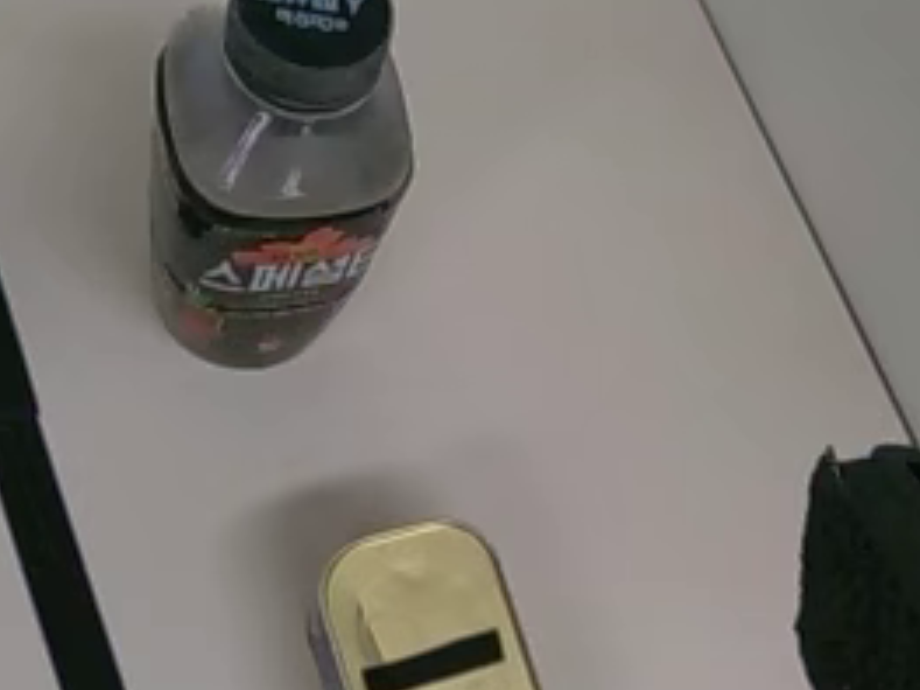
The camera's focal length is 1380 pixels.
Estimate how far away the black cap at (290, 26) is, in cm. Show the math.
Physical size ≈ 3.9 cm
Edges: (225, 26), (390, 26)
Size in pixels = 390 - 225 = 165 px
Depth = focal length × physical size / size in pixels = 1380 × 3.9 / 165 = 32.6 cm
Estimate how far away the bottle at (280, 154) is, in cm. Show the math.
Physical size ≈ 6.8 cm
Edges: (155, 154), (411, 154)
Size in pixels = 411 - 155 = 256 px
Depth = focal length × physical size / size in pixels = 1380 × 6.8 / 256 = 36.7 cm
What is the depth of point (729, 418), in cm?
50.7
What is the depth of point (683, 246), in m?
0.53
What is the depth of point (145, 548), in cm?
44.1
